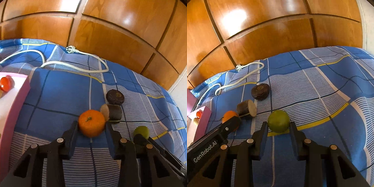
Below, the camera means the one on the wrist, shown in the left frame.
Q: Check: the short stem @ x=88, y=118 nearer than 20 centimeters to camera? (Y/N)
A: Y
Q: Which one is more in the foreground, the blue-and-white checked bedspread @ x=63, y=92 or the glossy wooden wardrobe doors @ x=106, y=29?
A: the blue-and-white checked bedspread
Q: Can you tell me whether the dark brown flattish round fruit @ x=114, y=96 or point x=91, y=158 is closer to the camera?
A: point x=91, y=158
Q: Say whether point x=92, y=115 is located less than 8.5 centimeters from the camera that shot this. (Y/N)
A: N
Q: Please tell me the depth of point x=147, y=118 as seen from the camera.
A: about 19.2 centimeters
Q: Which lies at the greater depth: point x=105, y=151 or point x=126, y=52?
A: point x=126, y=52
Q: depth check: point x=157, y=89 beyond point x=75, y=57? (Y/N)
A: Y
